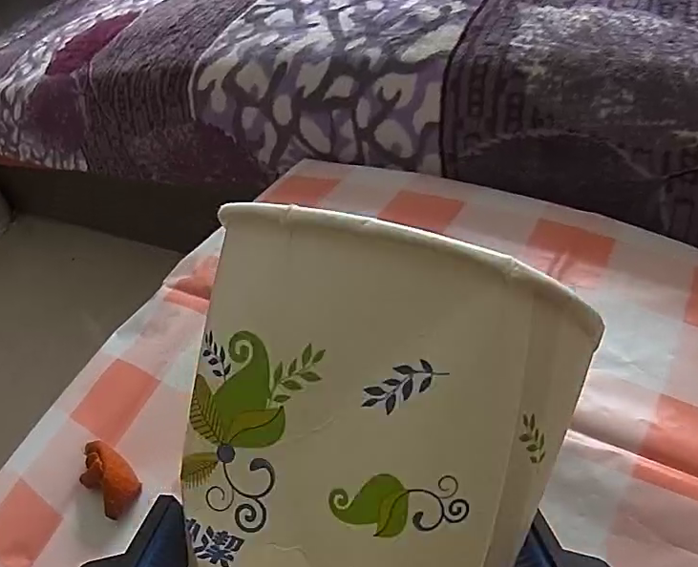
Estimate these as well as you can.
the depth at the crumpled paper cup at (367,444)? Report lengths in mm.
84 mm
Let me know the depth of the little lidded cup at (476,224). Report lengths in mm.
no little lidded cup in this image
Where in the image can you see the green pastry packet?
can't see any green pastry packet
